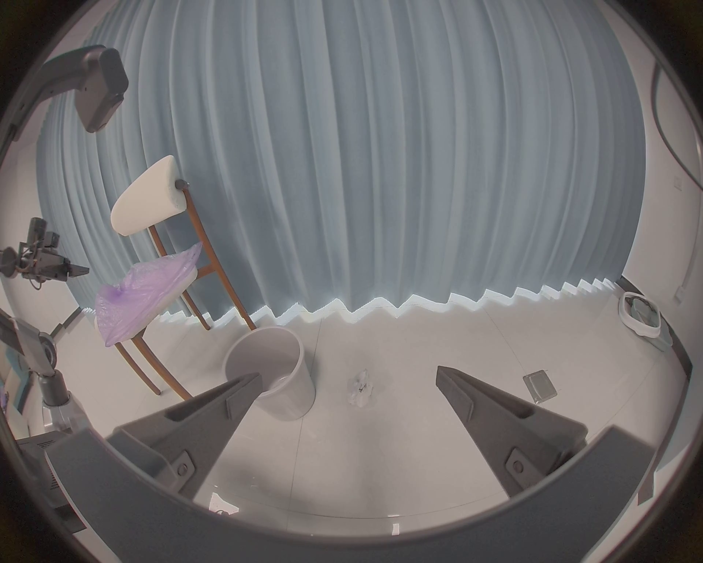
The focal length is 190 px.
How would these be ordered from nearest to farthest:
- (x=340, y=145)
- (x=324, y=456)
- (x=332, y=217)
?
(x=324, y=456) → (x=340, y=145) → (x=332, y=217)

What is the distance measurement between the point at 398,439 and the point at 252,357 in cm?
51.7

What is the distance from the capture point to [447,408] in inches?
19.04

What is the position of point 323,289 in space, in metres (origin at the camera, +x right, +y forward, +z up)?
(-0.128, 0.885, -0.034)

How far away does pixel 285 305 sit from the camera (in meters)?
0.905

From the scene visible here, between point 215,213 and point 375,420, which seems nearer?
point 375,420

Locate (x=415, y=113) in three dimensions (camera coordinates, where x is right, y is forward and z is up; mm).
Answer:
(212, 470, 553)

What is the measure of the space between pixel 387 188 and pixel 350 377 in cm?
67.0

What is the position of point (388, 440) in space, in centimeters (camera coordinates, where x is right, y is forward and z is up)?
(10.6, 42.9, -44.2)

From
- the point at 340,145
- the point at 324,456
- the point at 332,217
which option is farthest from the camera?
the point at 332,217

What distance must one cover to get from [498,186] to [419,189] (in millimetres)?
351

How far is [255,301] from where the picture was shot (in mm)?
843

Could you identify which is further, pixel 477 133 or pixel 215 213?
pixel 215 213

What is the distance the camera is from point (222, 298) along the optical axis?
2.744ft

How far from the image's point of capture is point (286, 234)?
0.719 m

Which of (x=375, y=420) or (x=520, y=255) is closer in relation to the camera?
(x=375, y=420)

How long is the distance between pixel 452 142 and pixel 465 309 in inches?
28.98

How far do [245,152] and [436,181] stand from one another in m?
0.718

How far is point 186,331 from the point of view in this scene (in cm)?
77.3

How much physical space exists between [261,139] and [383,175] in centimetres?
46.2

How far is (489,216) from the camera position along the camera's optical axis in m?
0.661

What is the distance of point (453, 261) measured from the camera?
0.779m

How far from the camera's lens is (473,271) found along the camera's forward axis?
32.17 inches
